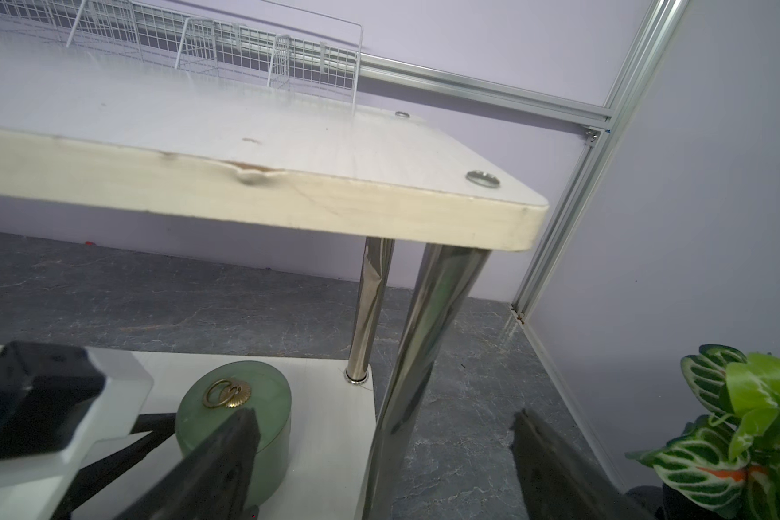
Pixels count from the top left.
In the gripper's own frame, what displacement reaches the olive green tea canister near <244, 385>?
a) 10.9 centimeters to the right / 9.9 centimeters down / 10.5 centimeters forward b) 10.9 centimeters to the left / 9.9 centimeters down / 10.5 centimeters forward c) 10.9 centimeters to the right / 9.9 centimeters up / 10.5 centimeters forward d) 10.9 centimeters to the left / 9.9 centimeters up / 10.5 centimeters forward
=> b
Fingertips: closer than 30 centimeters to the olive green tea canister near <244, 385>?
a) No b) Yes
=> b
